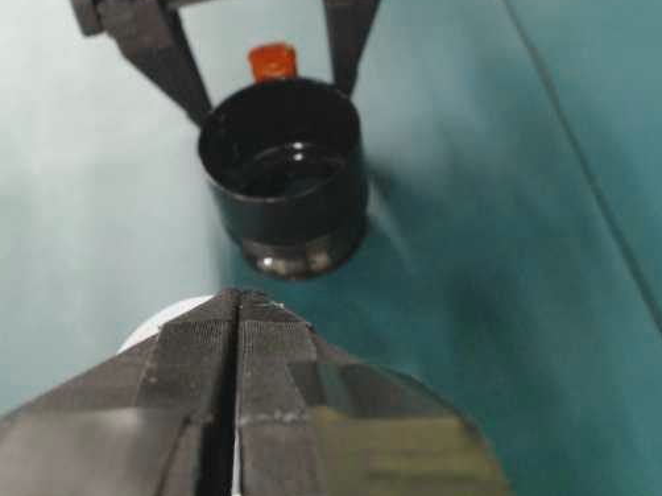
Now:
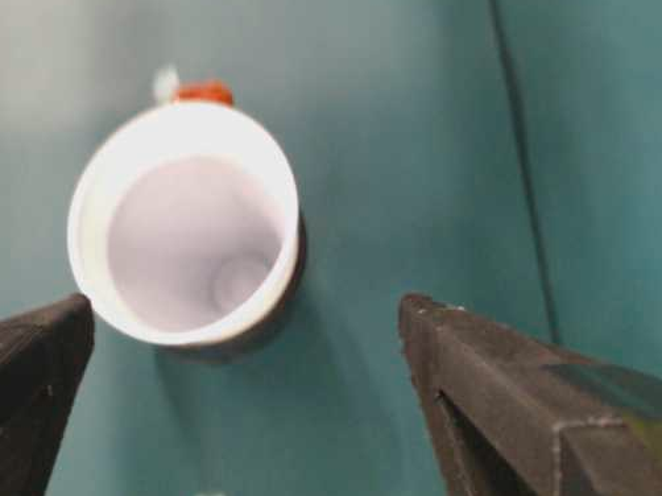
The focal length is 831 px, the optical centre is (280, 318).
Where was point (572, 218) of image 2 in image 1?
[603, 119]
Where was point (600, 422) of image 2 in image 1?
on the gripper
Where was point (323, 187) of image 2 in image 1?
[380, 132]
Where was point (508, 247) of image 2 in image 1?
[548, 147]
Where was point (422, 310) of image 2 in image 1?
on the gripper
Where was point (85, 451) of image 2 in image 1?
hidden
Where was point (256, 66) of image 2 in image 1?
[314, 63]
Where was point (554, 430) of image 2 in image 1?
on the gripper
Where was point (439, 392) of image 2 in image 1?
on the gripper
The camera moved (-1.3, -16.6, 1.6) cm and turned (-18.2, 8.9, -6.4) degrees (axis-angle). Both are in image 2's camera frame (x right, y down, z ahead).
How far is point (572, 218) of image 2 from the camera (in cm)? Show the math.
Match in image 1: (603, 119)
Lens distortion: small
Without the rotation = (603, 119) rotated by (18.2, -8.9, 6.4) degrees = (529, -139)
Parallax in y = -139 - 218 = -357 px
Pixels from centre = -139 - 318 = -457 px
Depth = (focal length * move down - pixels from centre * move ahead) / parallax = (831 * (-16.6) - (-457) * 1.6) / (-357) = (-13794.6 - (-731.2)) / (-357) = -13063.4 / (-357) = 36.6 cm
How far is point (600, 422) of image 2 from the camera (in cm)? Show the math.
Match in image 1: it moves with the camera, so can't triangulate
Depth ~ 6.8 cm
